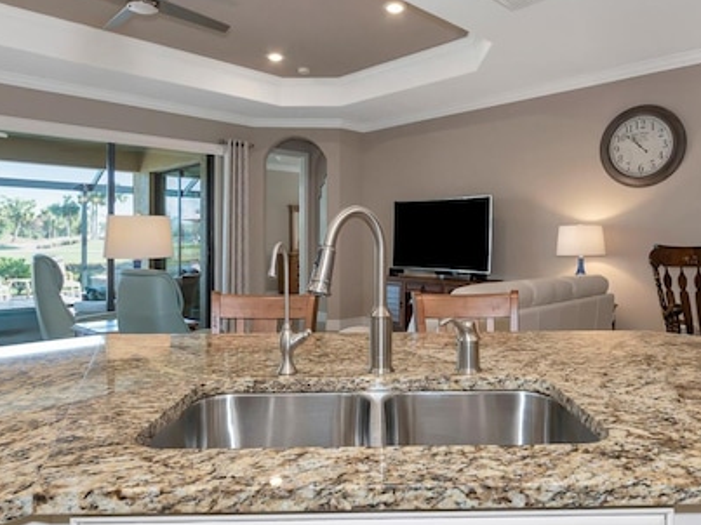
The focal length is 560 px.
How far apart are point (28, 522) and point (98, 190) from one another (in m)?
5.82

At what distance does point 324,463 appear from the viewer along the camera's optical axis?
2.45 ft

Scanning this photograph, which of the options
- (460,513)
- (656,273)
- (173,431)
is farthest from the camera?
(656,273)

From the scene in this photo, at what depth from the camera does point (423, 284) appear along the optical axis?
551 cm

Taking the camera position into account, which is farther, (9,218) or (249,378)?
(9,218)

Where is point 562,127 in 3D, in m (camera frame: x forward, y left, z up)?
(4.84, -1.86, 1.18)

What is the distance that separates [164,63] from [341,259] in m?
2.72

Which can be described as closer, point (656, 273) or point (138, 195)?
point (656, 273)

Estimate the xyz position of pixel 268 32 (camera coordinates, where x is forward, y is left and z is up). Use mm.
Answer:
(4445, 629, 1795)

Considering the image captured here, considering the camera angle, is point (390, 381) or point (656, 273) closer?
point (390, 381)

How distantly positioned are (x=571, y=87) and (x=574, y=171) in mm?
713

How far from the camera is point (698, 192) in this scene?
4.00 metres

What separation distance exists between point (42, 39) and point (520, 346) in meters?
4.36

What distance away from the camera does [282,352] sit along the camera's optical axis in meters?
1.22

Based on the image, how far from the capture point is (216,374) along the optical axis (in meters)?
1.23

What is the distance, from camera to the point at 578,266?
4.52 metres

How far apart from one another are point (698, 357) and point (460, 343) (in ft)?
2.17

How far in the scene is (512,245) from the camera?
205 inches

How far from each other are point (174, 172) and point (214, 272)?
129 centimetres

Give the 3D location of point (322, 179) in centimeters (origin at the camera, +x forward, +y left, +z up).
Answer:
(769, 37, 112)

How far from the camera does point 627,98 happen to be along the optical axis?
4403mm

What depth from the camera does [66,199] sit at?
5.85 m

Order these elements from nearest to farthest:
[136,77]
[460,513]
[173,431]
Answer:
[460,513] < [173,431] < [136,77]
